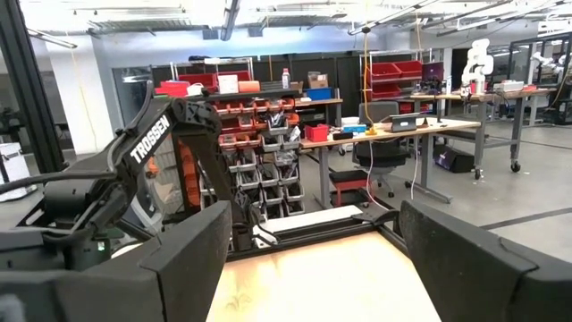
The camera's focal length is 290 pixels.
- Which is the far one, the surface at 490,24 or the surface at 245,167?
Options: the surface at 245,167 | the surface at 490,24
- the surface at 490,24
- What distance is there between the surface at 490,24 and the surface at 72,243?
Options: 12.17 metres | 6.87 metres
- 6.87 metres
- What depth would a depth sensor at the camera report for the surface at 557,235?
Options: 2.17 metres | 1.07 metres
- 2.17 metres
